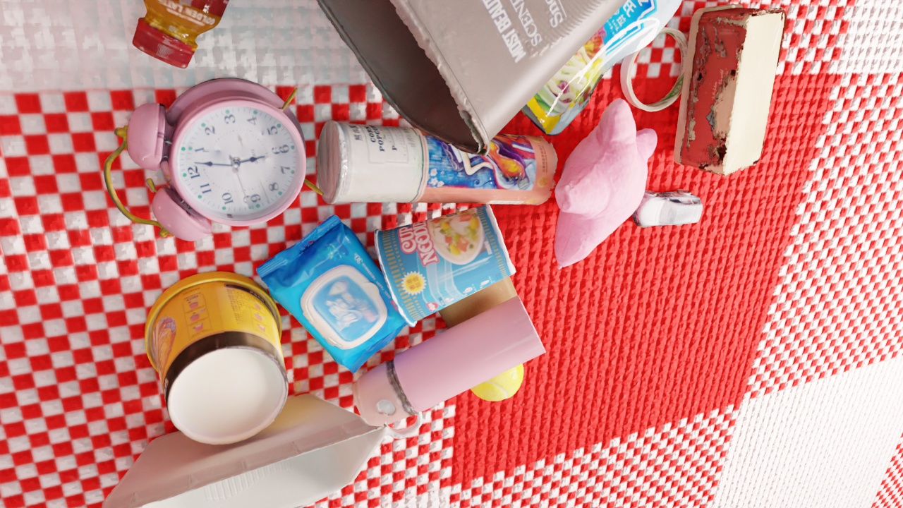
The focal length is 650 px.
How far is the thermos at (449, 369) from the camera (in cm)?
67.3
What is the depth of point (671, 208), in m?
0.744
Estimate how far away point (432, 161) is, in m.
0.559
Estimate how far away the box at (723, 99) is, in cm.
68.9
